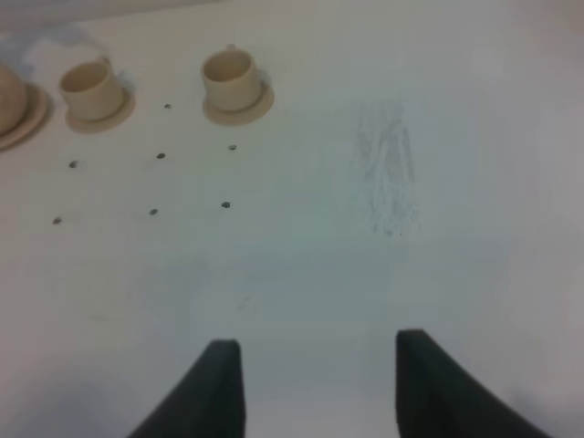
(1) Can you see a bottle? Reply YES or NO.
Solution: NO
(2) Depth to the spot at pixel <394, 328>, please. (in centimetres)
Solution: Close to 38.3 centimeters.
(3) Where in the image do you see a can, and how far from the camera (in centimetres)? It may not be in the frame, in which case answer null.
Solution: null
